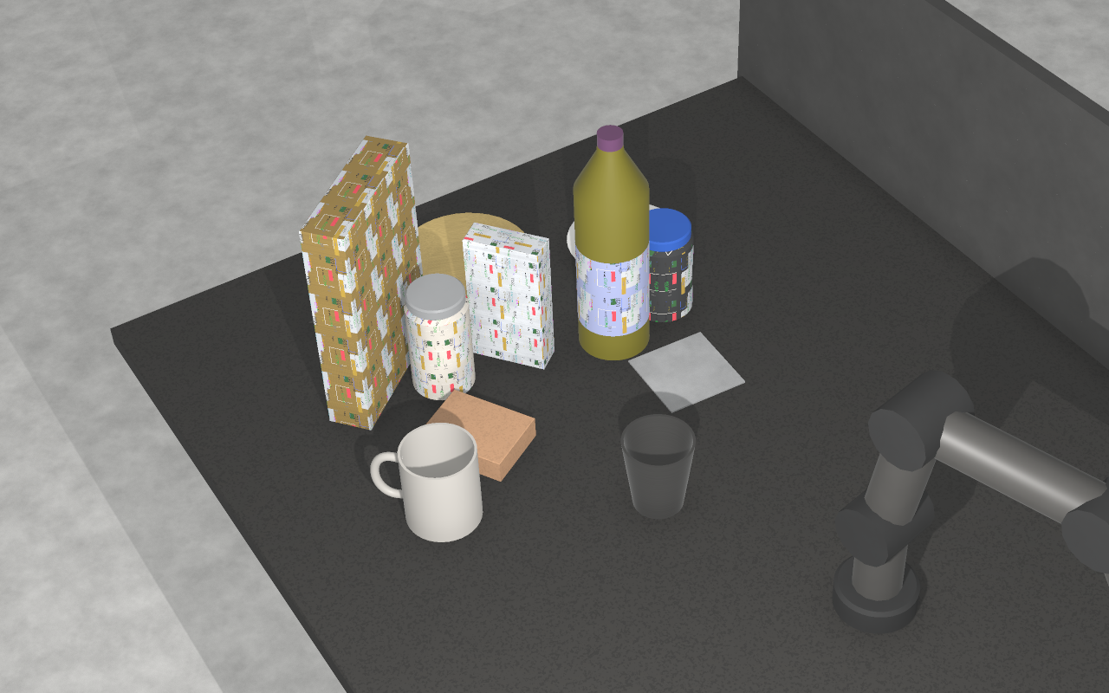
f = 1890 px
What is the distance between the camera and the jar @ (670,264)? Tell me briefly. I'd say 7.5 feet.
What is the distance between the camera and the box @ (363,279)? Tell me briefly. I'd say 6.9 feet.
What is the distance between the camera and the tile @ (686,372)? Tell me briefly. I'd say 7.5 feet.
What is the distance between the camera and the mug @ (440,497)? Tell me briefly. I'd say 6.7 feet.
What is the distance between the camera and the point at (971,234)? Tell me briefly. I'd say 7.9 feet.
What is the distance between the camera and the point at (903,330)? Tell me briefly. I'd say 7.6 feet.
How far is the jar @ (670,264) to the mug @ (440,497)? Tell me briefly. It's about 1.4 feet.
